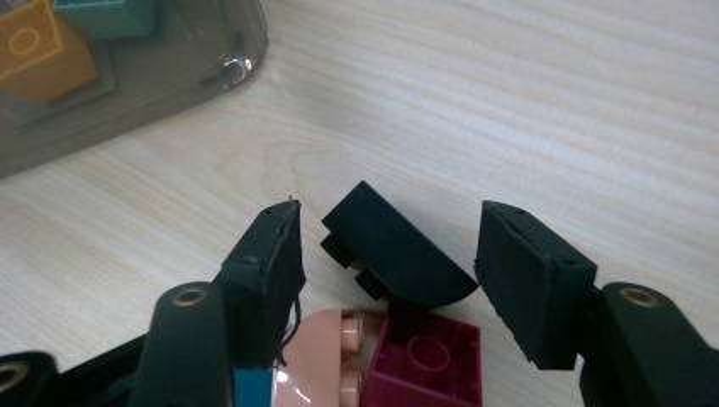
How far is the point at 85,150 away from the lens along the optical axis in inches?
6.68

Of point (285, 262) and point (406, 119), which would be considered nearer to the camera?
point (285, 262)

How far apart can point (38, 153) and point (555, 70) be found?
237 millimetres

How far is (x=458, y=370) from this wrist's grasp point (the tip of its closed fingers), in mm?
50

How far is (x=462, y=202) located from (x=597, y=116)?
2.68 inches

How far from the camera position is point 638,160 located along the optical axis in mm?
144

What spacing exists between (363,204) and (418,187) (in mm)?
41

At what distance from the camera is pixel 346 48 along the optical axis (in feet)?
0.565

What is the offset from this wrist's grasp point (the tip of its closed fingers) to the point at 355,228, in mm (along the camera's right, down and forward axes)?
(-10, 1, 2)

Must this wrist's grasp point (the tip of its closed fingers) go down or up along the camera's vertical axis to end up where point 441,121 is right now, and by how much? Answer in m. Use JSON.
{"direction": "up", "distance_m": 0.041}

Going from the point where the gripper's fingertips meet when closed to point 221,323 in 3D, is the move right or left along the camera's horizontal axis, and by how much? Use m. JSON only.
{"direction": "left", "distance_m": 0.030}

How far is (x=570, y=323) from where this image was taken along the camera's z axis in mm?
69

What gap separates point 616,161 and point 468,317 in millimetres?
86

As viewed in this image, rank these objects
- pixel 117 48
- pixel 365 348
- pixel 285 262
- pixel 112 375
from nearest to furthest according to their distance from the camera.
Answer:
1. pixel 112 375
2. pixel 285 262
3. pixel 365 348
4. pixel 117 48

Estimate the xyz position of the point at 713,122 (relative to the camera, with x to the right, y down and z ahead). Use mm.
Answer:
(141, -32, 146)

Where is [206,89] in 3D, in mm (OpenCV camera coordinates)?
(-71, -53, 171)

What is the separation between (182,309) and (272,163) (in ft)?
0.342

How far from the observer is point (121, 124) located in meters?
0.170

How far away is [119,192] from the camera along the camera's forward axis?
16.2cm

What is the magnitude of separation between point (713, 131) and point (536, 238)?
129mm

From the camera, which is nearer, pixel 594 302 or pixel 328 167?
pixel 594 302

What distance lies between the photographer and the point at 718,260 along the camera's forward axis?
5.18 inches

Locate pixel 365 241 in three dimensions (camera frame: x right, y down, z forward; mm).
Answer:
(2, 12, 113)

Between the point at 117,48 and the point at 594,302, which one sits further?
the point at 117,48

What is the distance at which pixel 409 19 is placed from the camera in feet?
0.569

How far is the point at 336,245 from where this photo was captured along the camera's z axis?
125 mm

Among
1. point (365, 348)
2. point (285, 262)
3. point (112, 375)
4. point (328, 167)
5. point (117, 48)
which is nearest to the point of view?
point (112, 375)
